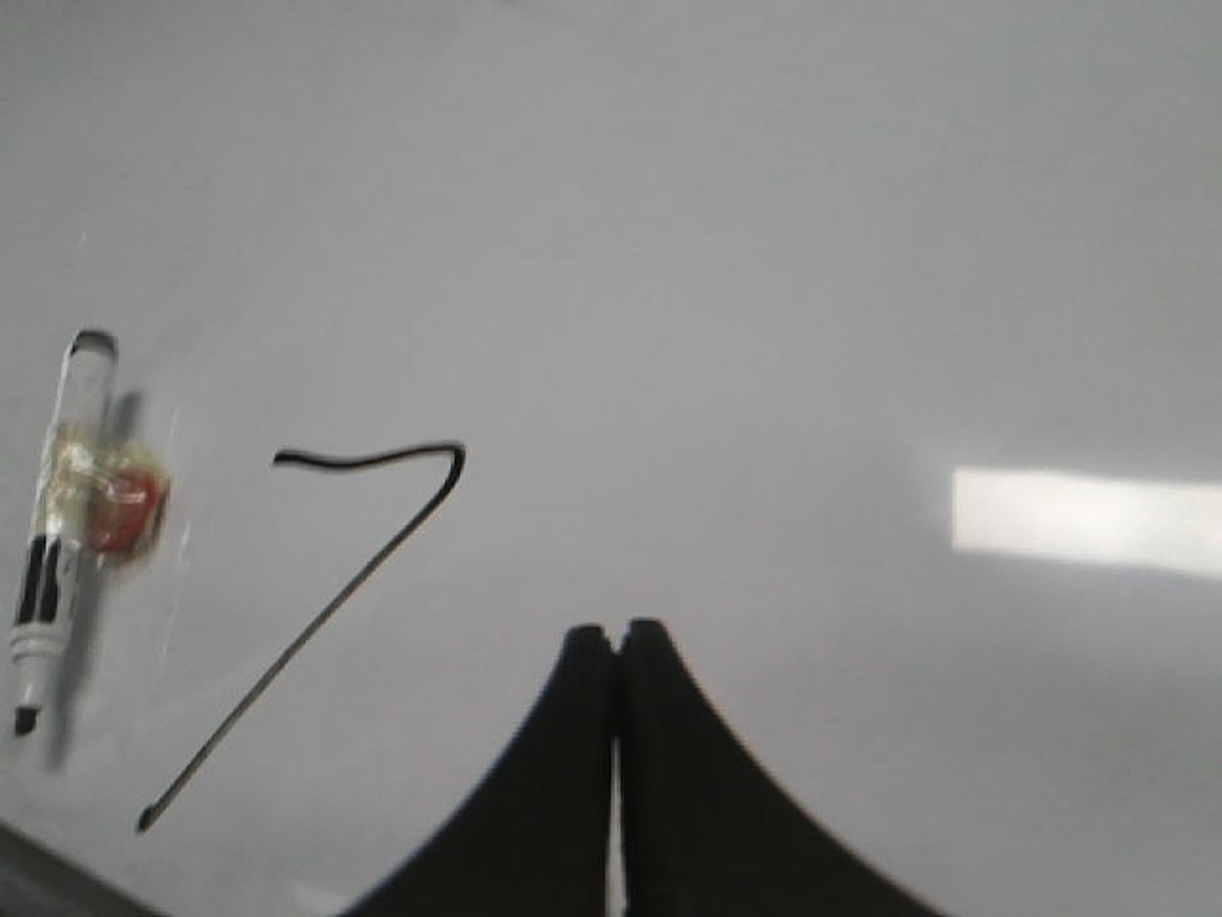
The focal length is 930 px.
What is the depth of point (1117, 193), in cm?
22.1
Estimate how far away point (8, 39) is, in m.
0.601
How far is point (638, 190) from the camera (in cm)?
28.3
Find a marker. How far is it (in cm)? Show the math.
Pixel: (73, 438)
Endpoints: (25, 732), (95, 331)
Size in the image = √((95 − 25)² + (732 − 331)²) = 407 px
True size ≈ 13.4 cm
Distance from the camera = focal length × true size ÷ size in the image = 930 × 13.4 ÷ 407 = 30.6 cm
